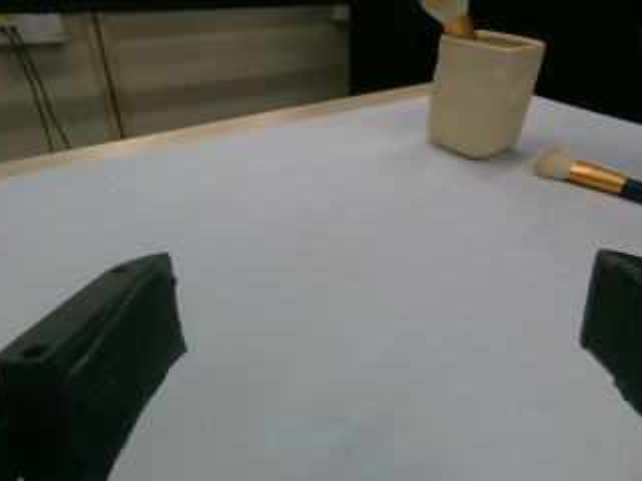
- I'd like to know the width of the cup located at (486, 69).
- 0.094m
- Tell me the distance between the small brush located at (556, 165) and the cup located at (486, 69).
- 0.112m
